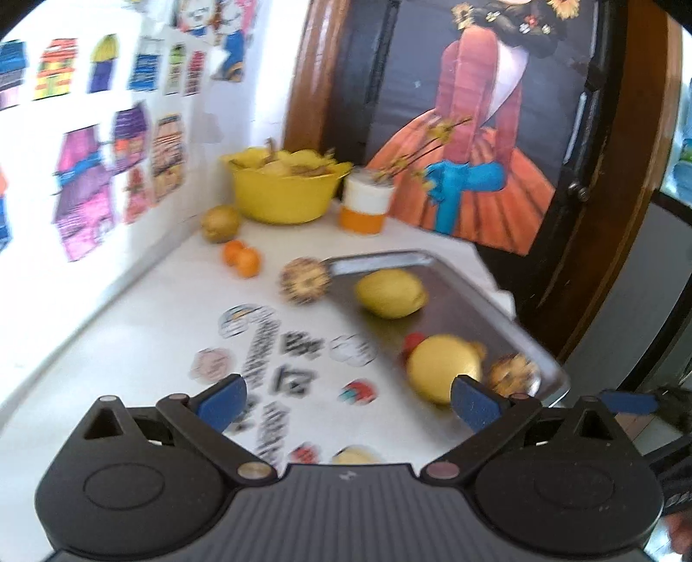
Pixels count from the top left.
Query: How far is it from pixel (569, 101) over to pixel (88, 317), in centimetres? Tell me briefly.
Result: approx 115cm
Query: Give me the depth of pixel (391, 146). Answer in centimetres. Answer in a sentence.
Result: That's 77cm.
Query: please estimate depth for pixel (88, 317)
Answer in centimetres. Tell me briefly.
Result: Estimated at 23cm.
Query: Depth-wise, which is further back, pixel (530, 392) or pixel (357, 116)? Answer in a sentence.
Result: Pixel (357, 116) lies farther out.
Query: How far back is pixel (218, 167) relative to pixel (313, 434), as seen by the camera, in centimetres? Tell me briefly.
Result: About 24cm.
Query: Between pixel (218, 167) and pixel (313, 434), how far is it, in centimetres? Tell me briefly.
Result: approx 44cm
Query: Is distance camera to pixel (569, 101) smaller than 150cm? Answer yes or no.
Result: yes
